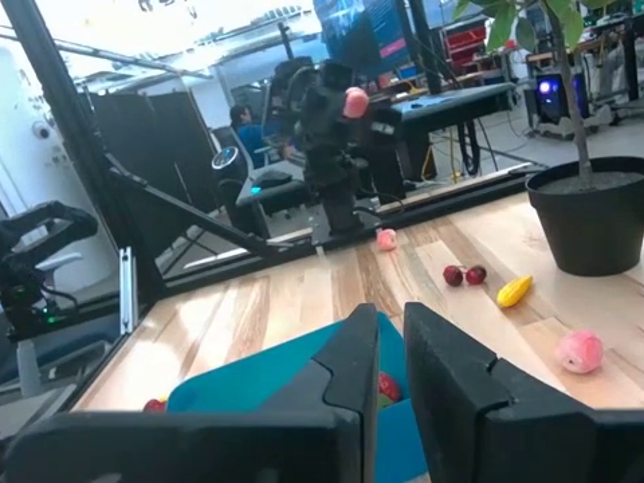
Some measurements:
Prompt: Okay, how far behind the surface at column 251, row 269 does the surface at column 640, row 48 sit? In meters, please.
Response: 3.184 m

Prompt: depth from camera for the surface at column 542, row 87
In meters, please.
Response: 4.276 m

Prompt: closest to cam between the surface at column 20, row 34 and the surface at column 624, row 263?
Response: the surface at column 624, row 263

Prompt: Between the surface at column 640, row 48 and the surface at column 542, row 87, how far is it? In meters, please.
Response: 0.918 m

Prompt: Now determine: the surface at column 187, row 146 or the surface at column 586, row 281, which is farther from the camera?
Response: the surface at column 187, row 146

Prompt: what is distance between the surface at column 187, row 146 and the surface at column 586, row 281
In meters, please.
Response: 4.102 m

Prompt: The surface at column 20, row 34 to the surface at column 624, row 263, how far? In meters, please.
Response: 0.843 m

